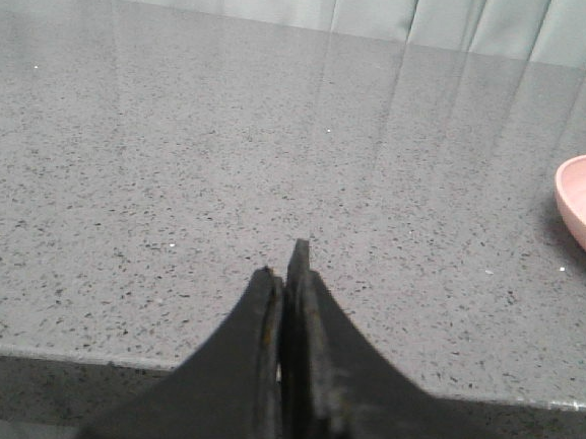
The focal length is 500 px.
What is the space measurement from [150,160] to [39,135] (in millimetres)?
75

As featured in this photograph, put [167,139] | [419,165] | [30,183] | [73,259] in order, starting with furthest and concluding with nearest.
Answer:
[419,165] → [167,139] → [30,183] → [73,259]

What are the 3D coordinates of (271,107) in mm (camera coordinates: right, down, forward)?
(-18, -95, 418)

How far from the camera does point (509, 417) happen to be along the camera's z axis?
0.192 metres

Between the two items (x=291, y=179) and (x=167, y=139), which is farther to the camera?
(x=167, y=139)

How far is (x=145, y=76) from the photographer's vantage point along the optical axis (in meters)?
0.440

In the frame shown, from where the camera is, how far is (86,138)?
1.050ft

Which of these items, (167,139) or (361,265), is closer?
(361,265)

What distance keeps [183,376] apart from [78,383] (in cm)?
13.1

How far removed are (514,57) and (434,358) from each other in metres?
0.673

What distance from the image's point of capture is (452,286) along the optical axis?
0.797ft

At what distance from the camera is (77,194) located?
0.867 feet

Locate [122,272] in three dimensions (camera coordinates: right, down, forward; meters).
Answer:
(-0.074, 0.023, 0.218)

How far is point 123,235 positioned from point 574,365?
0.205m

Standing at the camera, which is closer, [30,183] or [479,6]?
[30,183]

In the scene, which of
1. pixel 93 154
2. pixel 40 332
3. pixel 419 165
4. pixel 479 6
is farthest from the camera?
pixel 479 6

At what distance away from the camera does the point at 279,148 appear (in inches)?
13.80

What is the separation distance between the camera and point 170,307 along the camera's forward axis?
0.204 m

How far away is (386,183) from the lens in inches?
12.93

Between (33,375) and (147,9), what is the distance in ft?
2.011

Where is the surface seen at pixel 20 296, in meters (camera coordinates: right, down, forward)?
(-0.107, 0.030, 0.198)

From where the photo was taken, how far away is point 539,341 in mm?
219

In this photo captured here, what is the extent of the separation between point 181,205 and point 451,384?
158mm
